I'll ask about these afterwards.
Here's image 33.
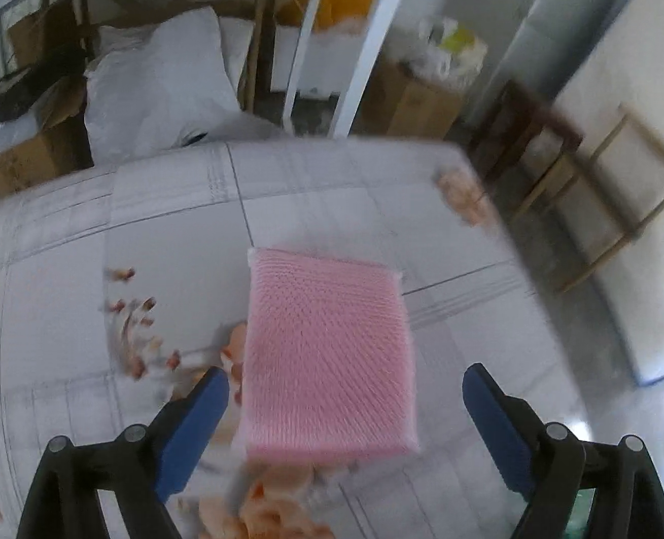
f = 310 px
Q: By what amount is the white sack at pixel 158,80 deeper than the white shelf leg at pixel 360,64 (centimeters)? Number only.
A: 24.9
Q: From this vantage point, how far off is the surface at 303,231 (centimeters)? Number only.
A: 20.7
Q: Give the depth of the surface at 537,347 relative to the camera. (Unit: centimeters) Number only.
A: 20.0
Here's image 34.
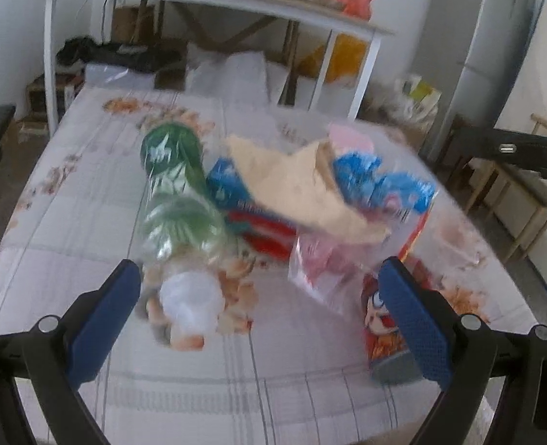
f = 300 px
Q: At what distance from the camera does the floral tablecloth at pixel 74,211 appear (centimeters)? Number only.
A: 25.0
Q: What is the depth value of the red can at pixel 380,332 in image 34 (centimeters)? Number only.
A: 18.6
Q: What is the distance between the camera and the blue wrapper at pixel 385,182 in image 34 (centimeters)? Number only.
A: 25.1
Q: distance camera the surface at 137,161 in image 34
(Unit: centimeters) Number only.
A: 34.4
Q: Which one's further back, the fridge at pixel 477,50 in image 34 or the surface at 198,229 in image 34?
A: fridge at pixel 477,50 in image 34
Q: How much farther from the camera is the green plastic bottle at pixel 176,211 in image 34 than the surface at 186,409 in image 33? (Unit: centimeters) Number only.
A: 12.3
